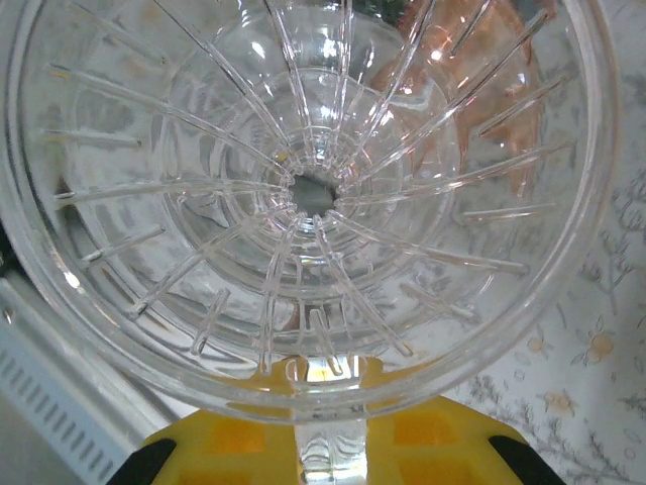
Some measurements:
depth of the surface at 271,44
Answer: Estimated at 15.1 cm.
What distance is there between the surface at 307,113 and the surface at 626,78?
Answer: It's about 26.4 cm.
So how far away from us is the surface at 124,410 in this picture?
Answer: The camera is 30.6 cm from the surface at 124,410.
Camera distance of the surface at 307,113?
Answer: About 14.9 cm from the camera.
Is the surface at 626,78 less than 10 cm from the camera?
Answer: no
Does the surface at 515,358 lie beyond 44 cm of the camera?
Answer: no
